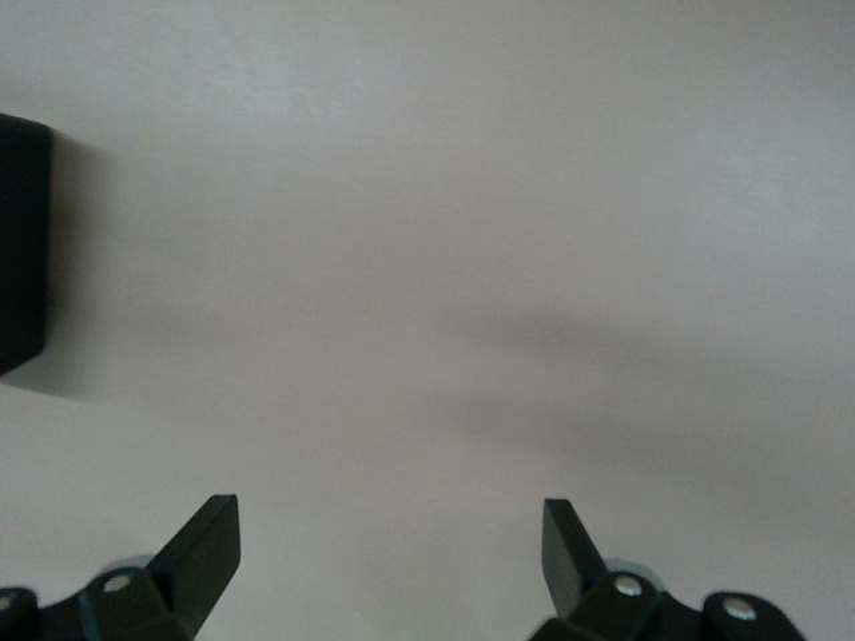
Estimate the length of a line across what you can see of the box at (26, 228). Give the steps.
Real size ~ 21.7 cm
Edge pixels: (26, 120), (26, 362)
Size in pixels = 362 - 120 = 242 px
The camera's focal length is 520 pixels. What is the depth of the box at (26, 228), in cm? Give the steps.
Distance = focal length * real size / size in pixels = 520 * 21.7 / 242 = 46.6 cm
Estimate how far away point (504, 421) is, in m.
0.512
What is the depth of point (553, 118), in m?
0.439
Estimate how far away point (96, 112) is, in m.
0.449
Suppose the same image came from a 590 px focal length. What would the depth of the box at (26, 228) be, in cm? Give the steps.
Distance = focal length * real size / size in pixels = 590 * 21.7 / 242 = 52.9 cm
